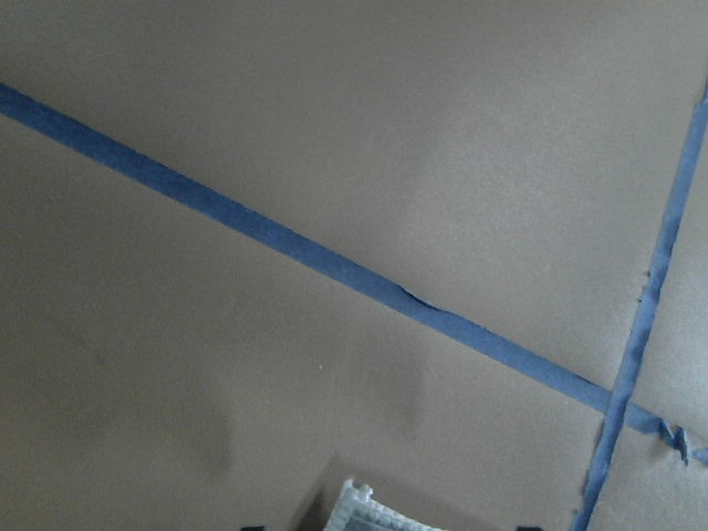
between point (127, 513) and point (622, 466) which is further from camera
point (622, 466)
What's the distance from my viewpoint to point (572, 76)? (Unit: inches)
9.7
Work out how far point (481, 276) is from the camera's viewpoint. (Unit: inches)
8.7
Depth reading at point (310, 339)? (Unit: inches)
7.8
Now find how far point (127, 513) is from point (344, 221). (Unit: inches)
5.1
